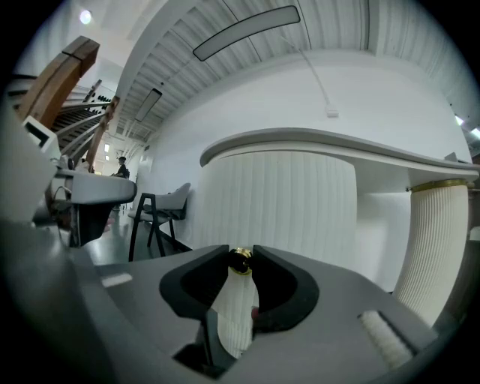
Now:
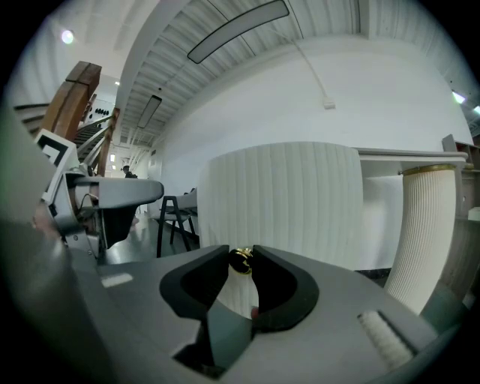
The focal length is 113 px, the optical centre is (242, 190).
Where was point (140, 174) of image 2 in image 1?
[131, 168]
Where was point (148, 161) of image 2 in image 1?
[140, 156]
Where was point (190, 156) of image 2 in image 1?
[181, 155]
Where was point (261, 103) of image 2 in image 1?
[261, 107]
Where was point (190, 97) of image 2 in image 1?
[192, 95]
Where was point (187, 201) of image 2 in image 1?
[168, 201]
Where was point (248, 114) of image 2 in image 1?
[246, 116]
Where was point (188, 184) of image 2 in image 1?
[177, 183]
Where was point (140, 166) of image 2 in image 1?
[133, 161]
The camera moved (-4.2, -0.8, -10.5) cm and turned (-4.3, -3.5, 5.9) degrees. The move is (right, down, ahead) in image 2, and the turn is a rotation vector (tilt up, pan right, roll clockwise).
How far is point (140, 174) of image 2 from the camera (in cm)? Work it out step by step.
In image 1: (131, 168)
Lens distortion: too large to triangulate
Estimated depth ≈ 331.9 cm
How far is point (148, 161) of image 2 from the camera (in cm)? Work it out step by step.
In image 1: (140, 156)
Lens distortion: too large to triangulate
Estimated depth ≈ 282.0 cm
